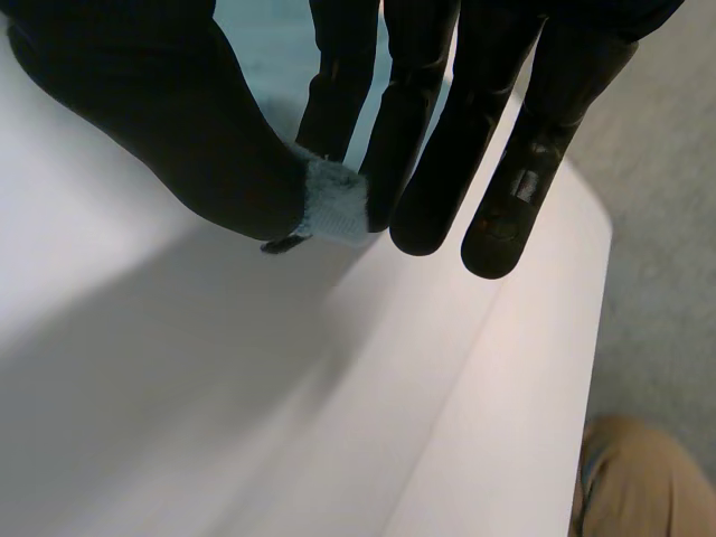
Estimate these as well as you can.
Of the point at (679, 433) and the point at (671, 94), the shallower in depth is the point at (671, 94).
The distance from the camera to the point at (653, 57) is 55.2 centimetres.
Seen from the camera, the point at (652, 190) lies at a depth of 62.5 centimetres.
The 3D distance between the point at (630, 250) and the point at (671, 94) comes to 22.9 centimetres.
